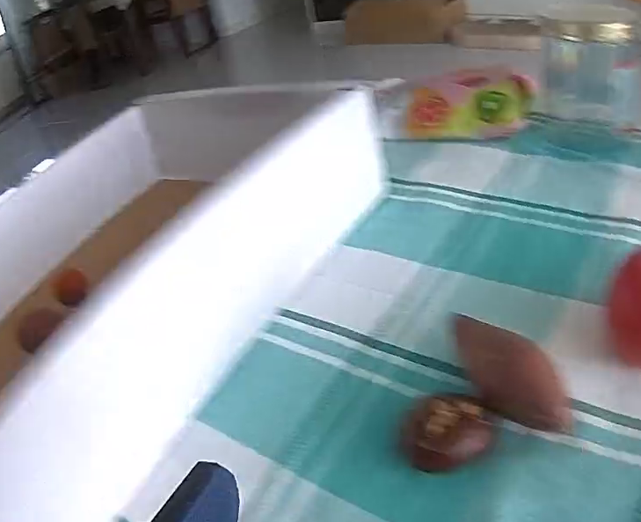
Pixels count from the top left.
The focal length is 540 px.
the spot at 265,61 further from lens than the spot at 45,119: nope
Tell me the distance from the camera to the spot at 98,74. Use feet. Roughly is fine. 14 ft
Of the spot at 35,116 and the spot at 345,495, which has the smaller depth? the spot at 345,495
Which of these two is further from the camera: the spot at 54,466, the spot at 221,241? the spot at 221,241
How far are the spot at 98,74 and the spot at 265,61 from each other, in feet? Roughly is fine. 6 ft
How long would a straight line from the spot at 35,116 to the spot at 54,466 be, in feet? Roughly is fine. 16 ft
